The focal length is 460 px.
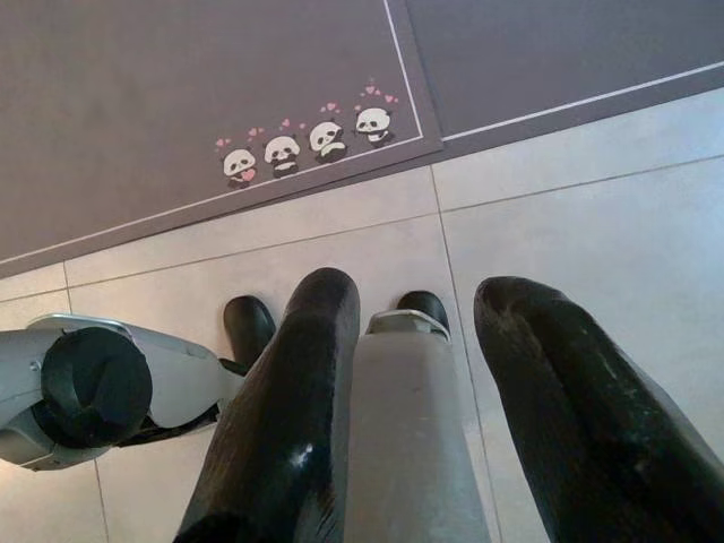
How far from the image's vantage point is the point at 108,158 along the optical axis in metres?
0.685

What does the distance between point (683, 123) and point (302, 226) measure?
0.509 m

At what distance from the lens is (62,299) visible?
714mm

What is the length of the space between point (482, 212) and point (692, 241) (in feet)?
0.865

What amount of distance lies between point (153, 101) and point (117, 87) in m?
0.065

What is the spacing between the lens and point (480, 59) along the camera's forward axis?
1.997 ft

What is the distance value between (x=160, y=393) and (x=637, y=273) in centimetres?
56.6

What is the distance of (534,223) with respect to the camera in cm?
60.0

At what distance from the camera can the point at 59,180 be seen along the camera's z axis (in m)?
0.703

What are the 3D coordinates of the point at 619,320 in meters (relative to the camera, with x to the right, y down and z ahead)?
(0.331, 0.075, 0.590)

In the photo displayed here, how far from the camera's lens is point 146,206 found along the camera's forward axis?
67.5 cm

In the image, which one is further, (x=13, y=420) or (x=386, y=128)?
(x=386, y=128)

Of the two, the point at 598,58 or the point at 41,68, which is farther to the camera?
the point at 41,68

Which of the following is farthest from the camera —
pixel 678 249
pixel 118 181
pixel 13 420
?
pixel 118 181

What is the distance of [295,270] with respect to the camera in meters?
0.640

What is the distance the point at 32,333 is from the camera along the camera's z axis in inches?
10.92

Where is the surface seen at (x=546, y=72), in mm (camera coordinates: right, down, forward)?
(240, -249, 599)

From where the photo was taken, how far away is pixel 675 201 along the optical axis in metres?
0.579

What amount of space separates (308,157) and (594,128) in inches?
14.91

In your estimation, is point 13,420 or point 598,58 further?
point 598,58

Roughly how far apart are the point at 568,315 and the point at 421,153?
570 mm

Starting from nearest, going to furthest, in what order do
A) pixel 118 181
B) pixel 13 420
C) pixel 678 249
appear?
pixel 13 420 → pixel 678 249 → pixel 118 181

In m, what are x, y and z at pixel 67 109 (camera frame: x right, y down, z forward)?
(-0.453, -0.235, 0.696)
